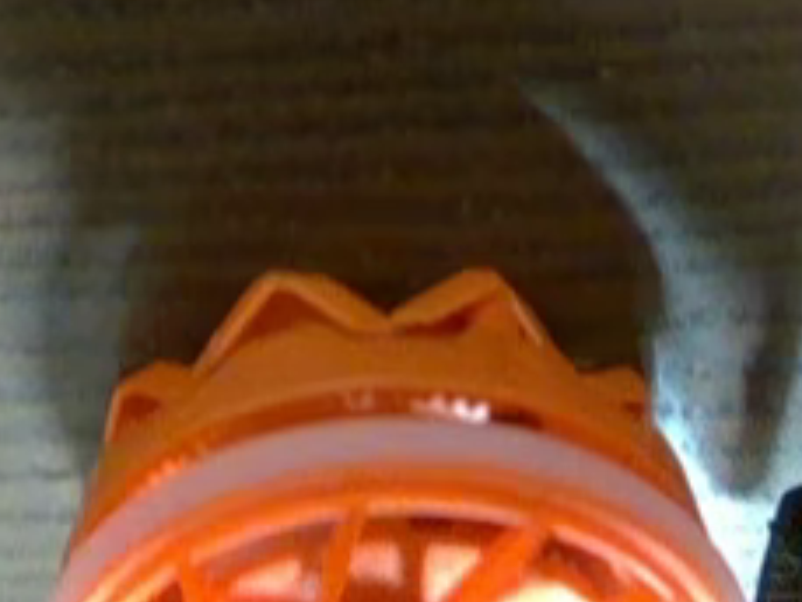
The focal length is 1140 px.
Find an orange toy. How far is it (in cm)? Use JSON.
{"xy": [401, 582], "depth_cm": 7.3}
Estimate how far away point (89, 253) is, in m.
0.09
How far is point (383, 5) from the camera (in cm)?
8.0
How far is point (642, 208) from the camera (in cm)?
8.8
